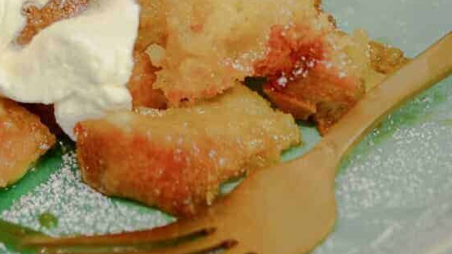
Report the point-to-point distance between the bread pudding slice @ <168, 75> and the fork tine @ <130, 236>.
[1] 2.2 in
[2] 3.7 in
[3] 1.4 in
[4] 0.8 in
[3] 1.4 in
